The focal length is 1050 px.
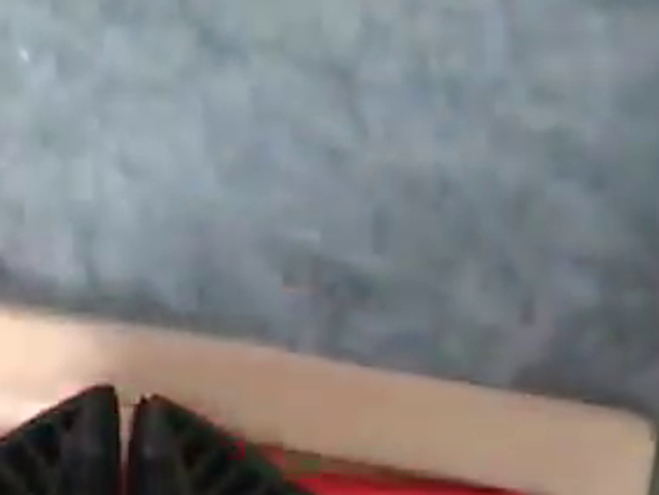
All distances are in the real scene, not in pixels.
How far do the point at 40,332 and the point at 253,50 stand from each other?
0.042 metres

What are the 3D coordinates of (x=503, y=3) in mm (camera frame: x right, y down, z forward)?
(20, -29, 128)

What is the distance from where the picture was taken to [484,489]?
4.88 inches

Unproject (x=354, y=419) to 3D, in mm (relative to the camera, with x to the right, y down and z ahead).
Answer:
(3, 19, 120)

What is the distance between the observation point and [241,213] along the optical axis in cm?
12.8

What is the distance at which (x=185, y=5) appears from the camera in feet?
0.417

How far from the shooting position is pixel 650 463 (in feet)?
0.400

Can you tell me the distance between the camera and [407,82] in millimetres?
128

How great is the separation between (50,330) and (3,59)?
0.035m

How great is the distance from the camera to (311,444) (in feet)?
0.395

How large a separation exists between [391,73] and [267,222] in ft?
0.076

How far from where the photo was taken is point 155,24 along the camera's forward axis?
0.127m

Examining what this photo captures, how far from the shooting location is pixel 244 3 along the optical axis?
12.7 cm

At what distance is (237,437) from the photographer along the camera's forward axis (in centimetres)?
11.0

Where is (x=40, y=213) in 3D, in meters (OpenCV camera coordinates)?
(-0.036, -0.004, 0.128)

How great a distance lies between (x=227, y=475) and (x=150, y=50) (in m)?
0.053

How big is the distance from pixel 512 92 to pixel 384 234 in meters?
0.022

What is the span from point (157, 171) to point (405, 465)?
1.79 inches
